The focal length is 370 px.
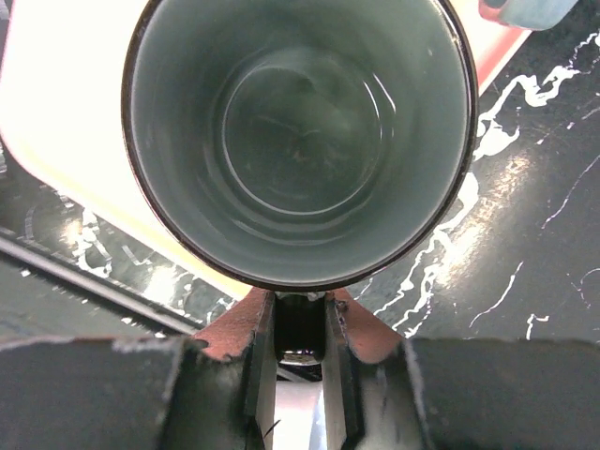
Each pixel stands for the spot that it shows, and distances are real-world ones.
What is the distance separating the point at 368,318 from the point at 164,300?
0.215 metres

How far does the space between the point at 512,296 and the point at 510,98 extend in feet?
0.386

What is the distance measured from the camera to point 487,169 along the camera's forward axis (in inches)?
7.75

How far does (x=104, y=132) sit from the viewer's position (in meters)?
0.220

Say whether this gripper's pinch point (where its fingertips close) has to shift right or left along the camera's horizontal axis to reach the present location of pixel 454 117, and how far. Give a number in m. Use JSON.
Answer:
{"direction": "right", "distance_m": 0.041}

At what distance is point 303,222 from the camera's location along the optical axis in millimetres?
127

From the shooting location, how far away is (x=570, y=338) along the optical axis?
229 millimetres

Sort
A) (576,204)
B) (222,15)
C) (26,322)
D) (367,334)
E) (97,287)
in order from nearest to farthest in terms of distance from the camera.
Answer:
(367,334)
(222,15)
(576,204)
(97,287)
(26,322)

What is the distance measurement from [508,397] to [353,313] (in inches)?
2.56

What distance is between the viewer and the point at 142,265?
0.260 metres

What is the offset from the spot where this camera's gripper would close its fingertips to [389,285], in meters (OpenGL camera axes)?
(0.057, -0.017, -0.085)

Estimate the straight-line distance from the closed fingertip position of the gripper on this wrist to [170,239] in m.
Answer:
0.126

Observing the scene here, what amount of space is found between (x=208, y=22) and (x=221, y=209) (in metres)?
0.056

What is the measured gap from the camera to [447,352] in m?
0.034

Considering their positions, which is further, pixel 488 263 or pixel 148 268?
pixel 148 268

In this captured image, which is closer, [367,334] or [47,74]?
[367,334]

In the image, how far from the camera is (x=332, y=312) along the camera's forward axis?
96mm

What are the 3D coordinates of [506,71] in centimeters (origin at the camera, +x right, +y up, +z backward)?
(9.9, 7.7, -17.7)

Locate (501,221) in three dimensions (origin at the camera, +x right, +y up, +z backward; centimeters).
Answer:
(11.2, 0.4, -20.7)

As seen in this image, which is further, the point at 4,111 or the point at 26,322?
the point at 26,322

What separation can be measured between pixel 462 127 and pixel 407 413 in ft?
0.268

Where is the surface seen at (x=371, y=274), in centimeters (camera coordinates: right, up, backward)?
(1.9, -1.2, -10.1)

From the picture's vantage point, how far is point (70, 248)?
26.4 centimetres

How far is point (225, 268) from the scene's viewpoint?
0.101 meters

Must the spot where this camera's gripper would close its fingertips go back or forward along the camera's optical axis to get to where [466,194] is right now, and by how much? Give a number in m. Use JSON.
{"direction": "forward", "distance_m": 0.055}

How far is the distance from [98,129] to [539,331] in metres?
0.301

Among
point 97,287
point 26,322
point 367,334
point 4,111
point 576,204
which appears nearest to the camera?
point 367,334
